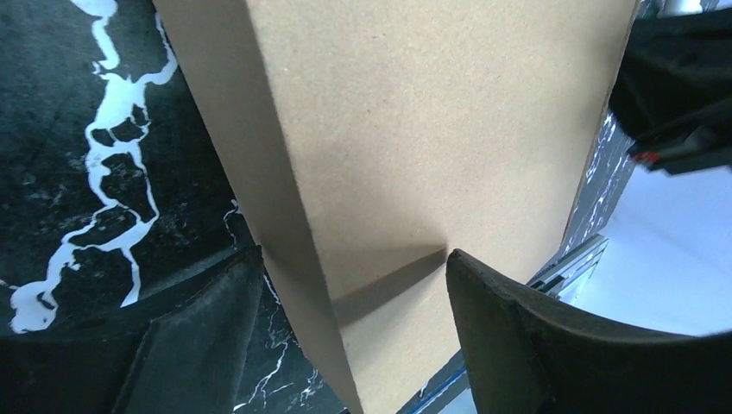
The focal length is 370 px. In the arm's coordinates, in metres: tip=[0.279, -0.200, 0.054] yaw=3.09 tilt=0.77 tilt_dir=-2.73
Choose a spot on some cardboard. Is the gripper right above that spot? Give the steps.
Cardboard: at (402, 114)
Going straight down, the gripper lands at: (353, 254)
Gap right in the image: about 0.000 m
Gap up in the image: about 0.062 m
Image right, in the arm's axes = (cos(yaw), sin(yaw)) = (cos(3.09), sin(3.09)) = (-0.999, 0.052)
Image up, in the arm's axes = (-sin(yaw), cos(yaw)) = (-0.052, -0.999)
Move = gap right * image right + gap up * image up = 0.000 * (-0.999, 0.052) + 0.062 * (-0.052, -0.999) = (-0.003, -0.062) m
Goal = tip + move = (0.279, -0.200) + (-0.003, -0.062) = (0.276, -0.262) m
Distance to move = sqrt((-0.003)^2 + (-0.062)^2) = 0.062 m
Lined up (within 0.02 m)? 0.062 >= 0.02, so no
